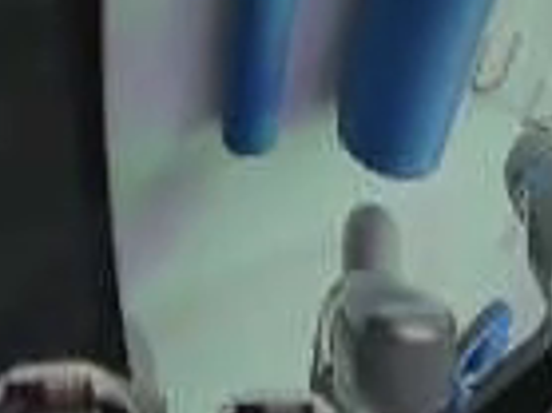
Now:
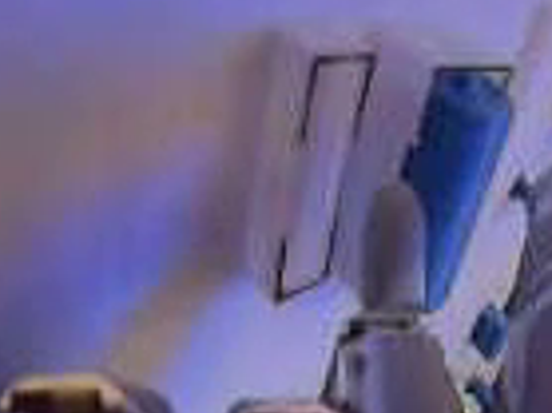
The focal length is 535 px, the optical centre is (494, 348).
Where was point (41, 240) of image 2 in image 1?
out of view
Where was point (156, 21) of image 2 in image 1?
out of view
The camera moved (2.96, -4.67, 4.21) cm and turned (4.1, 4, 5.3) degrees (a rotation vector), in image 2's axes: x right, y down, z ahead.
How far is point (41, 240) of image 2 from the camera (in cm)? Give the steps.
In image 1: out of view, so can't triangulate
Depth by eye ≈ 7.6 cm
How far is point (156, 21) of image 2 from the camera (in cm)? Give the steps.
In image 1: out of view, so can't triangulate
Depth by eye ≈ 7.6 cm
